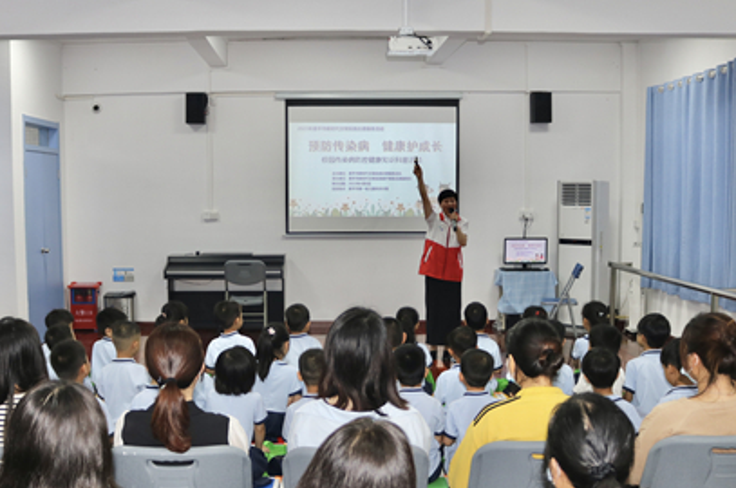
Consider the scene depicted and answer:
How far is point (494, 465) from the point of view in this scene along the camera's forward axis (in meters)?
2.15

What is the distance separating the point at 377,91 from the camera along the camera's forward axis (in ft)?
27.7

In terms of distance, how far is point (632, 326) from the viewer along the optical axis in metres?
8.14

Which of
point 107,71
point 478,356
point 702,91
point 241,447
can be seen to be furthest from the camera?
point 107,71

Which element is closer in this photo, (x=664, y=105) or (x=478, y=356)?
(x=478, y=356)

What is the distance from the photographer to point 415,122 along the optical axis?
8422 millimetres

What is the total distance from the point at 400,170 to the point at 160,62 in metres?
2.83

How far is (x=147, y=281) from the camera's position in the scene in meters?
8.54

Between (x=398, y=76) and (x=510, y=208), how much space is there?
6.16 feet

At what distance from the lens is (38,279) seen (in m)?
7.60

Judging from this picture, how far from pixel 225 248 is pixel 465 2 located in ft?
14.2

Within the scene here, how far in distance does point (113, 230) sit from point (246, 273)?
1903 mm

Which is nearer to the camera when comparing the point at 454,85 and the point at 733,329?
the point at 733,329

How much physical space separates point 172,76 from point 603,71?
4.62 metres

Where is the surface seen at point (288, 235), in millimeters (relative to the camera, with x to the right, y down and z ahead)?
(-872, -88, 8541)

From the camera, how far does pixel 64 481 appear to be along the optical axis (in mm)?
1390

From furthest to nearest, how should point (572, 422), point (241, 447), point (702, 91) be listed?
point (702, 91)
point (241, 447)
point (572, 422)

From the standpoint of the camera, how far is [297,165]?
27.5 ft

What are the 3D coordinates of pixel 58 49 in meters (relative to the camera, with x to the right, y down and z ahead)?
(-3.31, -2.08, 8.29)

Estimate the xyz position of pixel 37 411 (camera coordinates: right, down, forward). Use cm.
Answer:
(-62, 31, 142)

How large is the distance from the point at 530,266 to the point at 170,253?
3.86 meters

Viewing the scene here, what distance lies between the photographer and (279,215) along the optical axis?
857 cm

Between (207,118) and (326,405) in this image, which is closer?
(326,405)
